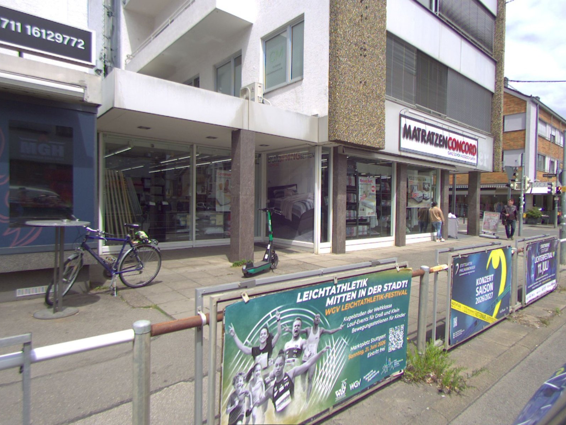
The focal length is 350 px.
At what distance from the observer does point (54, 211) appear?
4948 millimetres

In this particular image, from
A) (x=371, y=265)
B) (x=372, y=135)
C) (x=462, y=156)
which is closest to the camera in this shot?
(x=371, y=265)

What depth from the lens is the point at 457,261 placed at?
9.01 m

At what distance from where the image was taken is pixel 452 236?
15.1m

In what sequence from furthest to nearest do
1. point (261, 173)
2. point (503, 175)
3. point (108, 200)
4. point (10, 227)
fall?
point (503, 175)
point (261, 173)
point (108, 200)
point (10, 227)

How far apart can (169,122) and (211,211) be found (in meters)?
3.79

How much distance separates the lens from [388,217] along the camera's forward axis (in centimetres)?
1317

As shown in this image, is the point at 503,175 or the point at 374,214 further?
the point at 503,175

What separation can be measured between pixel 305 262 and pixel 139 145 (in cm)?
531

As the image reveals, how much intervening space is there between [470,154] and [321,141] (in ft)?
27.7

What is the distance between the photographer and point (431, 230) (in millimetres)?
13971

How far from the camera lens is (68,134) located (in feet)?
16.4

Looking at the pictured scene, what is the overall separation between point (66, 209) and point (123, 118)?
2535 mm

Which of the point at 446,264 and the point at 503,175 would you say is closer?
the point at 446,264

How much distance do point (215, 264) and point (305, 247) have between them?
3.23 meters

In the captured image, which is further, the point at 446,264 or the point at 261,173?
the point at 261,173

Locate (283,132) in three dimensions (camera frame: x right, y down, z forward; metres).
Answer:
(0.02, -1.81, 8.30)

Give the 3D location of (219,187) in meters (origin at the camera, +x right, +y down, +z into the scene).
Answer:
(-1.89, -0.70, 10.35)

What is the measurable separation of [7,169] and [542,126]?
36604 millimetres

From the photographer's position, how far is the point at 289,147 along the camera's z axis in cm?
1030

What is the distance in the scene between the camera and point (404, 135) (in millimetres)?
11206

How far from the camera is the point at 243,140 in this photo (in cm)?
756

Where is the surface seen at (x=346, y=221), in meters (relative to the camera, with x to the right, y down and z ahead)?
(2.06, 0.27, 11.53)
